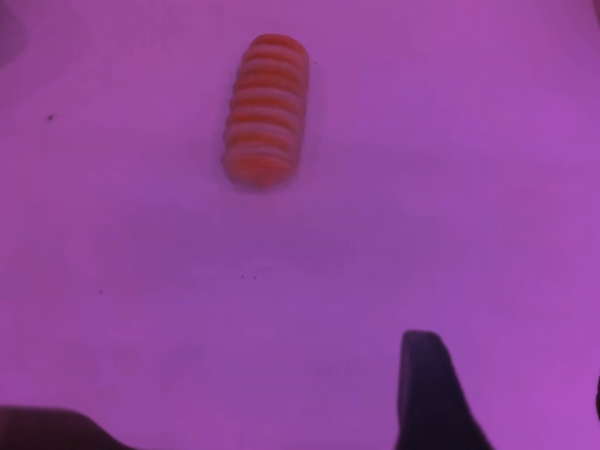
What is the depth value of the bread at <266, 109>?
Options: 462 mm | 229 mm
462 mm
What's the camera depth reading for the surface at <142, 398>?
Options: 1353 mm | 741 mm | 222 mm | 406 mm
406 mm
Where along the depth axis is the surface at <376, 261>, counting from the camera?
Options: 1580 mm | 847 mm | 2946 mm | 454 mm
454 mm
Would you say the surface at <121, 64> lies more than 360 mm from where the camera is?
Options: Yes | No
Yes
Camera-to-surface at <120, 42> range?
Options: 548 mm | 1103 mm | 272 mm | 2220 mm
548 mm
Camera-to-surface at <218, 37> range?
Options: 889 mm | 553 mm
553 mm
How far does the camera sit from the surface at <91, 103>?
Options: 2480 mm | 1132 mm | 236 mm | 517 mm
517 mm
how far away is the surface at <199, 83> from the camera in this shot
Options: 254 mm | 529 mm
529 mm
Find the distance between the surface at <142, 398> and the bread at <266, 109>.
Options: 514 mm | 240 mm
240 mm
